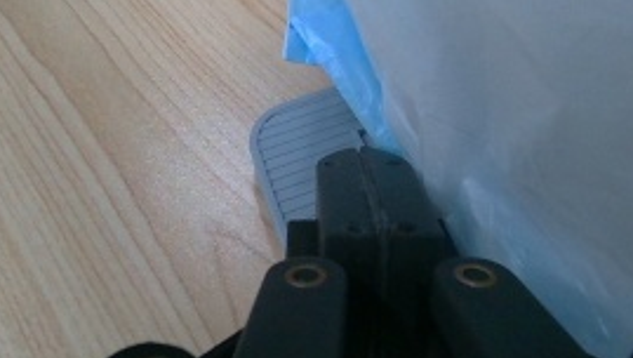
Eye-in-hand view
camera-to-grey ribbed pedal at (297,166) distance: 12.1 cm
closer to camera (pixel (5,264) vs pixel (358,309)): pixel (358,309)
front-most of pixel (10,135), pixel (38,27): pixel (10,135)
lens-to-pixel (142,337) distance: 11.0 cm
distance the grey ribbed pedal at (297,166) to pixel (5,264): 7.1 cm
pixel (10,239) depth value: 12.1 cm
